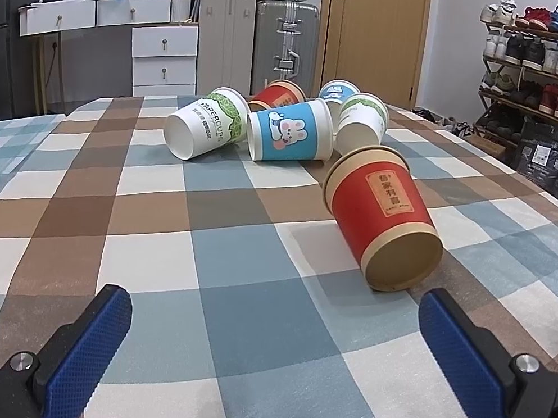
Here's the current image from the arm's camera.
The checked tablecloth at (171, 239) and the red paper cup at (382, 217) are 0.152 metres apart.
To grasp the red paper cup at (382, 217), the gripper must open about 0.059 metres.
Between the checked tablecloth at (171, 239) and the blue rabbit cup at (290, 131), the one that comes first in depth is the checked tablecloth.
